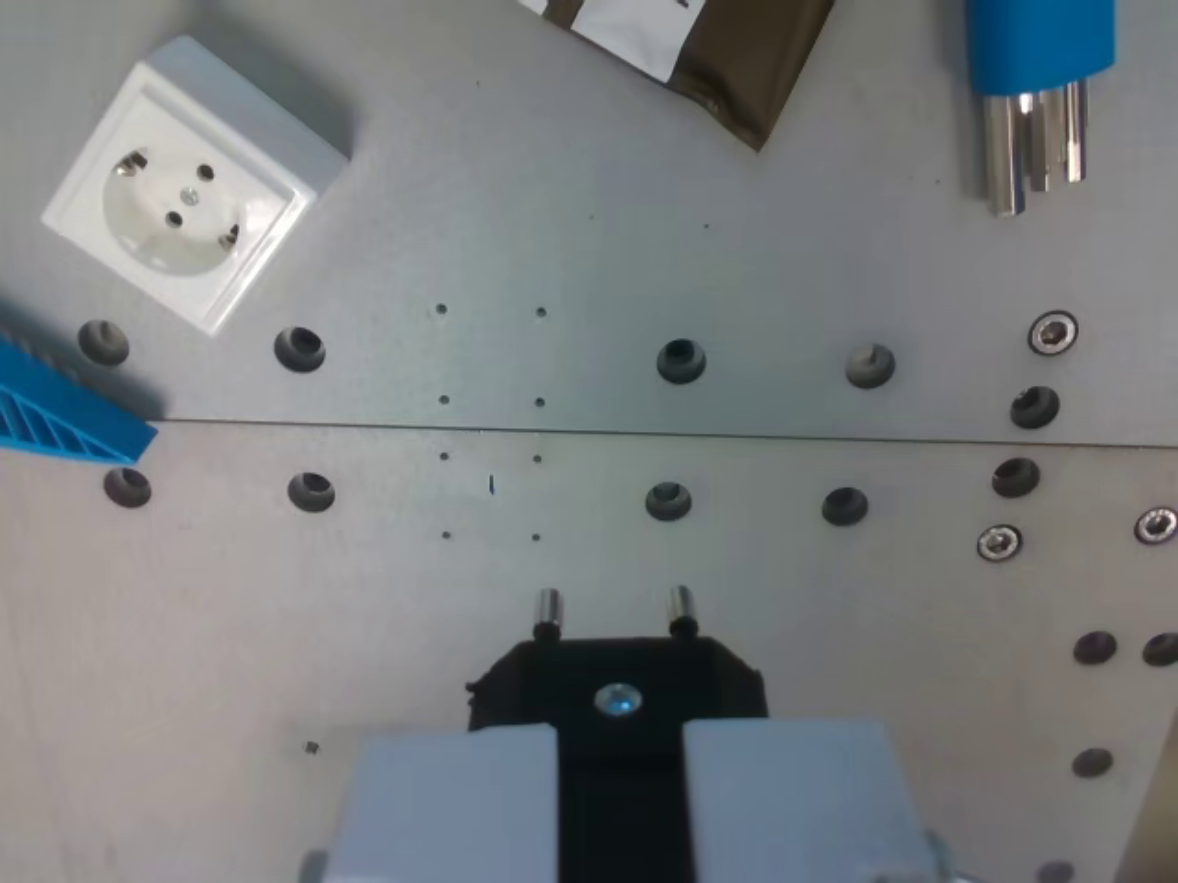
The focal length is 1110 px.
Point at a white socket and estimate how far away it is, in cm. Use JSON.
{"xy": [194, 179], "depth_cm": 34.3}
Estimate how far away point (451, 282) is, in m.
0.395
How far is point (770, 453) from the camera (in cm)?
43.1
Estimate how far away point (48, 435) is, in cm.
38.9
